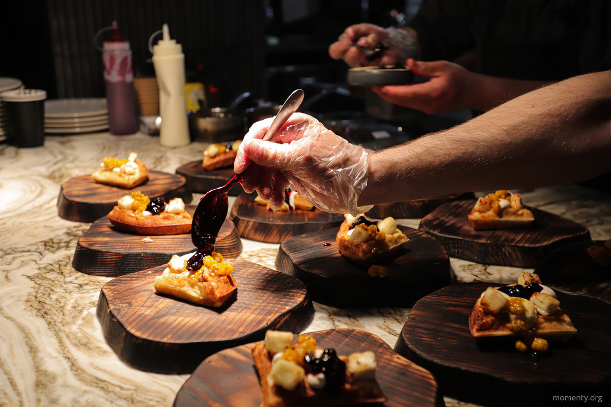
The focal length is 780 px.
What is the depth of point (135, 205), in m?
0.921
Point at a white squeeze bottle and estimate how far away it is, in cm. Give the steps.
Pixel: (171, 91)
Edge pixels: (165, 24), (176, 144)
Span in the image = sqrt((176 - 165)**2 + (144 - 24)**2) = 121 px
Physical span ~ 20.3 cm
Distance = focal length * physical span / span in the image = 780 * 20.3 / 121 = 130.9 cm
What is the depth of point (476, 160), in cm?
76.8
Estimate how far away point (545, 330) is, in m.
0.703
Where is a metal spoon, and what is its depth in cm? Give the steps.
Pixel: (219, 195)
Edge pixels: (187, 266), (298, 89)
Span in the image = sqrt((298 - 187)**2 + (266 - 89)**2) = 209 px
Physical span ~ 22.2 cm
Distance = focal length * physical span / span in the image = 780 * 22.2 / 209 = 82.9 cm
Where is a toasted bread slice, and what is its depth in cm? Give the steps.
Pixel: (500, 321)
Edge pixels: (468, 321), (576, 329)
Span in the image = sqrt((576 - 468)**2 + (329 - 321)**2) = 108 px
Physical span ~ 9.7 cm
Distance = focal length * physical span / span in the image = 780 * 9.7 / 108 = 70.1 cm
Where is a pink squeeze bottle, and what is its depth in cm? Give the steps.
Pixel: (119, 85)
Edge pixels: (113, 21), (124, 134)
Span in the image = sqrt((124 - 113)**2 + (134 - 21)**2) = 114 px
Physical span ~ 19.9 cm
Distance = focal length * physical span / span in the image = 780 * 19.9 / 114 = 136.2 cm
